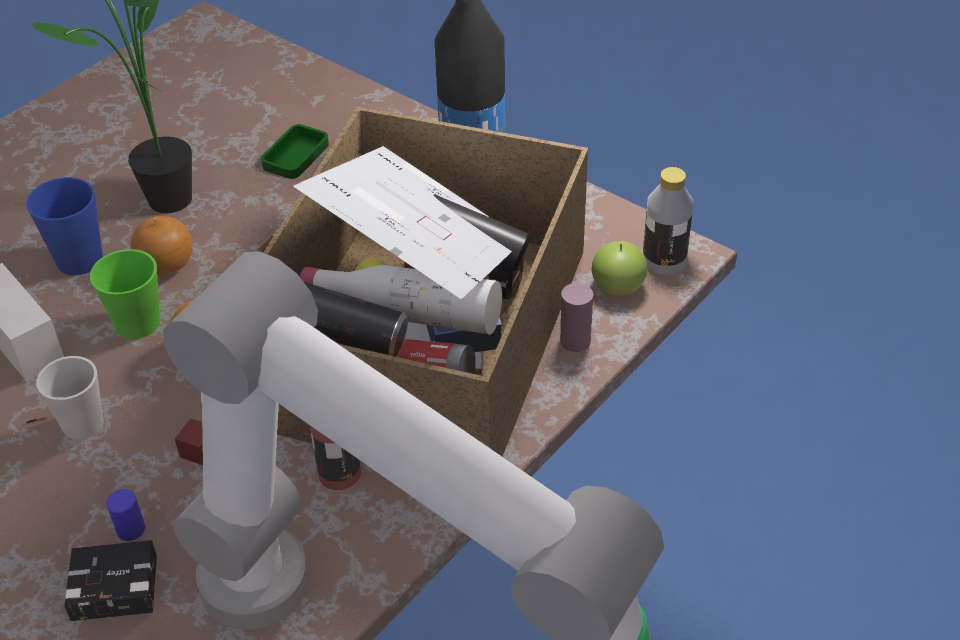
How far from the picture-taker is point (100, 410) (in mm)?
1523

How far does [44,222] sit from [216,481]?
0.60 metres

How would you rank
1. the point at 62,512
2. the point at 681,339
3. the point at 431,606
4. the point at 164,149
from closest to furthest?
the point at 62,512 → the point at 164,149 → the point at 431,606 → the point at 681,339

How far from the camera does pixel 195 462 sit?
1499 mm

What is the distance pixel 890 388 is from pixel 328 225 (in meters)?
1.53

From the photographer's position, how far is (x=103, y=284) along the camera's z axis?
162.4cm

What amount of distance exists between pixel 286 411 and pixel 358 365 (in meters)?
0.46

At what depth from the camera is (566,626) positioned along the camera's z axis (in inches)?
39.59

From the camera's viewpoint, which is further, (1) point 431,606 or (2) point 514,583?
(1) point 431,606

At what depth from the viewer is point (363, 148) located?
1.72 metres

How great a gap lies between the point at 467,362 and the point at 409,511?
17.4cm

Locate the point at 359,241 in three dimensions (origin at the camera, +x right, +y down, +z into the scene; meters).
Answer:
(-0.158, -0.103, 1.755)

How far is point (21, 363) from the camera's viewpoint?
157.2cm

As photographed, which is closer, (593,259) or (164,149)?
(593,259)

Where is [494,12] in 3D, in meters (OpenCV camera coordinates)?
(0.041, -0.874, 3.798)

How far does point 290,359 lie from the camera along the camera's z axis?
103.5cm

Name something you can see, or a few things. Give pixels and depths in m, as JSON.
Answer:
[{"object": "tray", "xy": [295, 151], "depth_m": 1.894}, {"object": "cup", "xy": [133, 305], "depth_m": 1.591}]

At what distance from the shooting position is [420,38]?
3.71 metres
